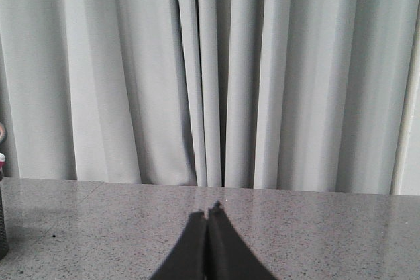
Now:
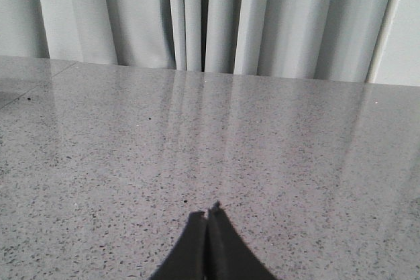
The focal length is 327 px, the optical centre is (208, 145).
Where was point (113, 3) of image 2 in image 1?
[139, 128]
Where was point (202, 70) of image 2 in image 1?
[222, 186]
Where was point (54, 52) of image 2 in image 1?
[81, 174]
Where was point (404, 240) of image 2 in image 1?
out of view
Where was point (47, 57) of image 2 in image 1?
[75, 179]
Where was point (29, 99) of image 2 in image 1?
[54, 236]
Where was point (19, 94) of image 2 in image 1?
[44, 230]
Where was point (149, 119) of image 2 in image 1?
hidden
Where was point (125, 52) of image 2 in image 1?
[149, 170]
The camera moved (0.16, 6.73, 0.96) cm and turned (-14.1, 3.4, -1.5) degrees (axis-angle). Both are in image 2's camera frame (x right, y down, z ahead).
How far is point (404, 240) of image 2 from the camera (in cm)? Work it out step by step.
Same point in image 1: out of view, so can't triangulate
Depth ≈ 24.2 cm
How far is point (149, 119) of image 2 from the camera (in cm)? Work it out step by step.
Same point in image 1: hidden, so can't triangulate
Depth ≈ 41.4 cm
